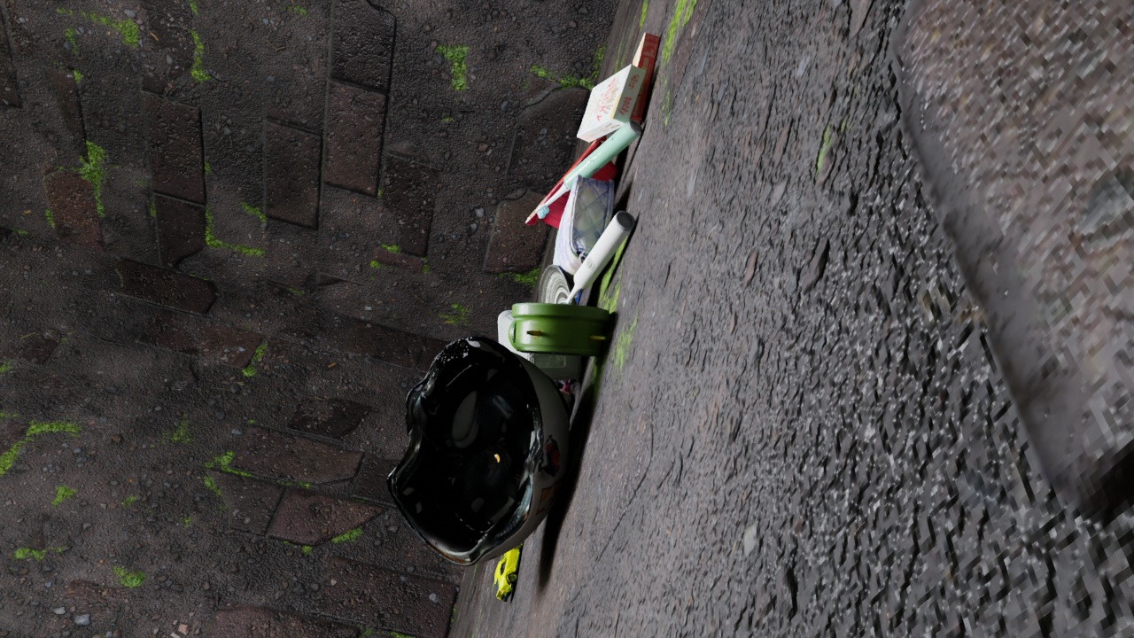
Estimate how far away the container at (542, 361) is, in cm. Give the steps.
Endpoints: (497, 321), (580, 377)
Actual span ≈ 14.0 cm
Span in pixels = √((580 - 497)² + (377 - 321)²) = 100 px
Focal length ≈ 810 px
Distance = focal length × actual span / span in pixels = 810 × 14.0 / 100 = 113.4 cm
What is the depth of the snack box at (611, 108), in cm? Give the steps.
Endpoints: (625, 67), (597, 138)
Actual span ≈ 11.5 cm
Span in pixels = √((625 - 597)² + (138 - 67)²) = 76 px
Distance = focal length × actual span / span in pixels = 810 × 11.5 / 76 = 122.6 cm
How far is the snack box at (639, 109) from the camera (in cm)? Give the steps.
Endpoints: (649, 33), (631, 124)
Actual span ≈ 14.1 cm
Span in pixels = √((649 - 631)² + (124 - 33)²) = 93 px
Distance = focal length × actual span / span in pixels = 810 × 14.1 / 93 = 122.8 cm
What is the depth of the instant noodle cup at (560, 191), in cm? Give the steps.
Endpoints: (607, 136), (530, 225)
Actual span ≈ 19.4 cm
Span in pixels = √((607 - 530)² + (225 - 136)²) = 118 px
Distance = focal length × actual span / span in pixels = 810 × 19.4 / 118 = 133.2 cm
